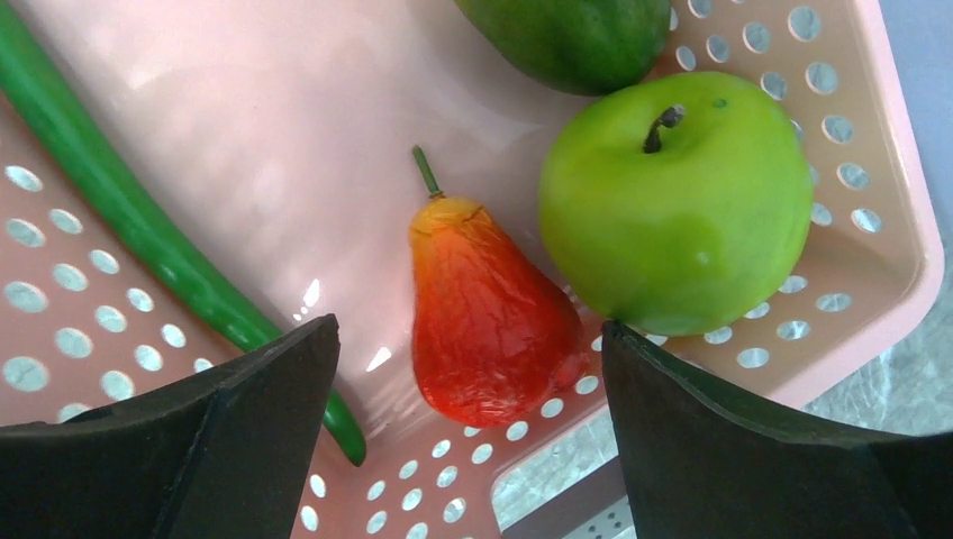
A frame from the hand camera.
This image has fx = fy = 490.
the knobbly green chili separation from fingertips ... 6 inches.
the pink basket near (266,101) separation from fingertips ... 4 inches.
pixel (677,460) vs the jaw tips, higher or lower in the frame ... Lower.
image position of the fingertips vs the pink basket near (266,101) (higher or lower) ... Lower.
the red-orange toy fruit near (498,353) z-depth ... 6 inches.
